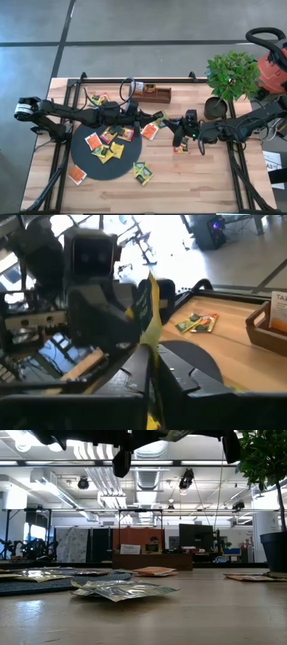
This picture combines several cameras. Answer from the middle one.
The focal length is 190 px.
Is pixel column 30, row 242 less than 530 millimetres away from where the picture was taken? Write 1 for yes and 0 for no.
1
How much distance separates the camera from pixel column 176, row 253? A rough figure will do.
4489 millimetres
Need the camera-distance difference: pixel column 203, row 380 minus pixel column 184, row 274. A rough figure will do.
-3206 millimetres
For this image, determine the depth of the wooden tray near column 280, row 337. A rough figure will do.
362 millimetres
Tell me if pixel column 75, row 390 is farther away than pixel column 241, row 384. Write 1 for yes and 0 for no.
1
